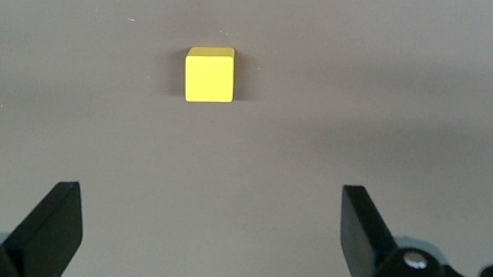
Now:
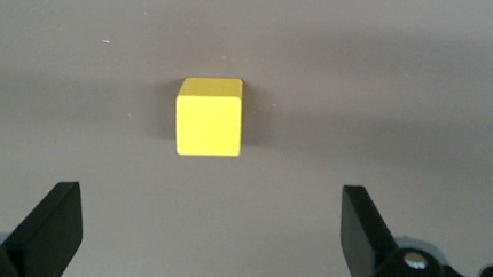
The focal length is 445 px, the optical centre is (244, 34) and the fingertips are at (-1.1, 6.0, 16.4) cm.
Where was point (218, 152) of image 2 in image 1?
[218, 99]
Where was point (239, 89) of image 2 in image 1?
[231, 53]
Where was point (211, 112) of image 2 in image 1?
[212, 68]
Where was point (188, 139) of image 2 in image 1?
[194, 88]
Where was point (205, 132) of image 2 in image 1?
[207, 83]
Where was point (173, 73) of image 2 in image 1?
[182, 44]
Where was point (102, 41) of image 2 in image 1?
[127, 20]
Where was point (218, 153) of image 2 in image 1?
[218, 100]
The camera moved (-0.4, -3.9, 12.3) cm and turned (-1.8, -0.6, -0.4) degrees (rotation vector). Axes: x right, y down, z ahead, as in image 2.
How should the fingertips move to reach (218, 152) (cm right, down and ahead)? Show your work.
Same point in image 1: (218, 99)
Lens distortion: small
Corrected for the turn = (218, 99) rotated by (1.8, 0.6, 0.4) degrees = (222, 85)
Shift in y = 85 − 152 = -67 px
Pixels from centre = 85 − 34 = 51 px
Depth = (focal length × move down − pixels from centre × move ahead) / shift = (445 × (-3.9) − 51 × 12.3) / (-67) = (-1735.5 − 627.3) / (-67) = -2362.8 / (-67) = 35.3 cm
Right of the camera = (x − centre x) × depth / focal length = (218 − 244) × 35.3 / 445 = -2.1 cm
Down from the camera = (y − centre y) × depth / focal length = (152 − 34) × 35.3 / 445 = 9.4 cm
From the fingertips = (right, down, depth) − fingertips = (-2.1, 9.4, 35.3) − (-1.1, 6.0, 16.4) = (-1.0, 3.4, 18.9) cm
If I closed now, would that point be between the fingertips? no
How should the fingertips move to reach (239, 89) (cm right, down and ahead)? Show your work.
Same point in image 1: (231, 53)
Lens distortion: small
Corrected for the turn = (231, 53) rotated by (1.8, 0.6, 0.4) degrees = (236, 39)
Shift in y = 39 − 89 = -50 px
Pixels from centre = 39 − 34 = 5 px
Depth = (focal length × move down − pixels from centre × move ahead) / shift = (445 × (-3.9) − 5 × 12.3) / (-50) = (-1735.5 − 61.5) / (-50) = -1797 / (-50) = 35.9 cm
Right of the camera = (x − centre x) × depth / focal length = (239 − 244) × 35.9 / 445 = -0.4 cm
Down from the camera = (y − centre y) × depth / focal length = (89 − 34) × 35.9 / 445 = 4.4 cm
From the fingertips = (right, down, depth) − fingertips = (-0.4, 4.4, 35.9) − (-1.1, 6.0, 16.4) = (0.7, -1.6, 19.5) cm
If I closed now, would that point be between the fingertips? no
